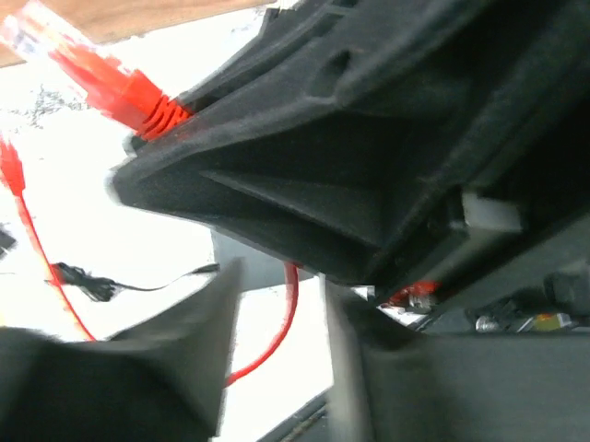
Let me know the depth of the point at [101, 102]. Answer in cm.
Approximately 8.2 cm.

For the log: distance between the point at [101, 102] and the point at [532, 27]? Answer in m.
My estimate is 0.083 m.

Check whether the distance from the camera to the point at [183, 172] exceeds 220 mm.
no

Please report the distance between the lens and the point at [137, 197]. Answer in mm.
Somewhere near 102 mm.

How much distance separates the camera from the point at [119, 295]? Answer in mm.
Close to 346 mm.

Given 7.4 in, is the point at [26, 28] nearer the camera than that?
yes

